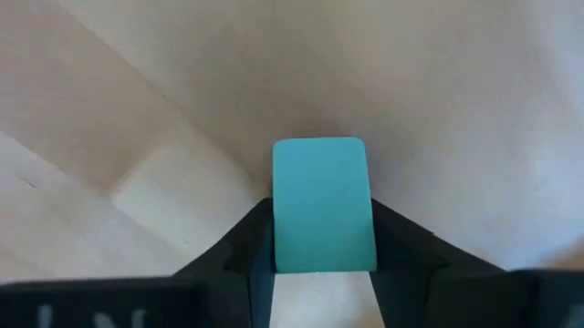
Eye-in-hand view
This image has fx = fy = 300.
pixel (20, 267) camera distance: 12.6 cm
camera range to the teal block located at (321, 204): 8.7 cm
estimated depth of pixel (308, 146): 9.2 cm
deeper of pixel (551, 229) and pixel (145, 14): pixel (551, 229)
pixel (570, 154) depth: 10.7 cm
